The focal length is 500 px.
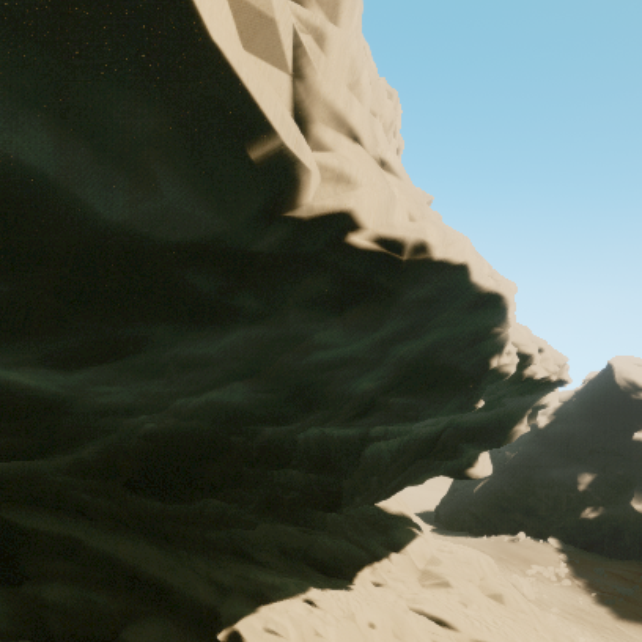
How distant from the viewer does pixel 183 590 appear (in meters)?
12.5

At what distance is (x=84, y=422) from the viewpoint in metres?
9.85

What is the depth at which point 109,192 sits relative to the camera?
4.71 metres

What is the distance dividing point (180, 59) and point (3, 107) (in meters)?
1.27

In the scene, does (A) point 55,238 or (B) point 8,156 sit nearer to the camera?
(B) point 8,156

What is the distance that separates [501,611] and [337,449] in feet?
28.4

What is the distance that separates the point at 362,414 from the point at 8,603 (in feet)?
28.6

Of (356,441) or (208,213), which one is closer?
(208,213)

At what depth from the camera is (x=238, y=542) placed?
17262 mm

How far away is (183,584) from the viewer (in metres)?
12.6

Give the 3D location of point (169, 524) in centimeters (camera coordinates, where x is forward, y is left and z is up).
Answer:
(1556, 463, -617)

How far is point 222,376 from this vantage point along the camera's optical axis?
8730 millimetres

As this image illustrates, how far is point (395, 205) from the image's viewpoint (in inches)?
248

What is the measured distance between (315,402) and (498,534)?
49.7 meters

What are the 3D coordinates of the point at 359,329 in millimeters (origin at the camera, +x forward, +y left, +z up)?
(7261, -547, -113)

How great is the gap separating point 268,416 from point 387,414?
10.6 ft

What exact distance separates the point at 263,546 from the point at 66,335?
14275 millimetres

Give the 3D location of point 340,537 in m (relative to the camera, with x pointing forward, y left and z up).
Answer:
(19.52, -0.73, -8.18)

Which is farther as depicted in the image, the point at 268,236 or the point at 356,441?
the point at 356,441

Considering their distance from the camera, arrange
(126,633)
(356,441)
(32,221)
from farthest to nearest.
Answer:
(356,441) > (126,633) > (32,221)

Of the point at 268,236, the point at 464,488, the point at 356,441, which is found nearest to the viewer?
the point at 268,236

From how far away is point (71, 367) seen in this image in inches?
245

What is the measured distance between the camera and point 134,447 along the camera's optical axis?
12.2 metres
